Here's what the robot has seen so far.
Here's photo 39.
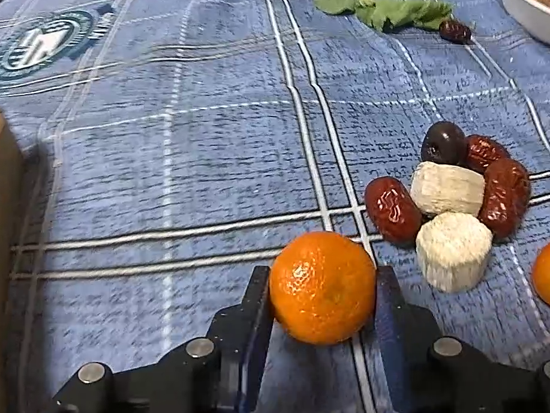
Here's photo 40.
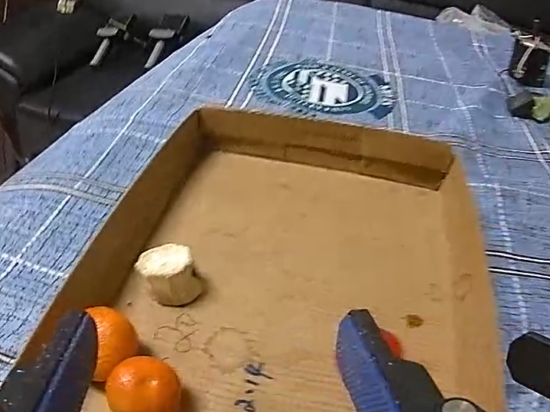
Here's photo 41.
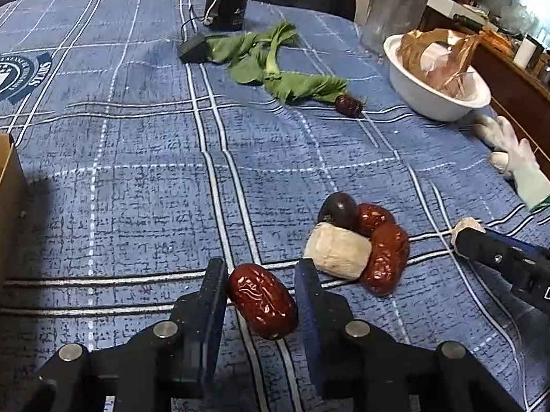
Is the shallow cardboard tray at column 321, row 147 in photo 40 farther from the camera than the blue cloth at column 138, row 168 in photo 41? yes
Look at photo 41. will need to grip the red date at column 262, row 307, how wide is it 0.8 in
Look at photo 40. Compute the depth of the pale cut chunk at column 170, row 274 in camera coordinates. 9.5 in
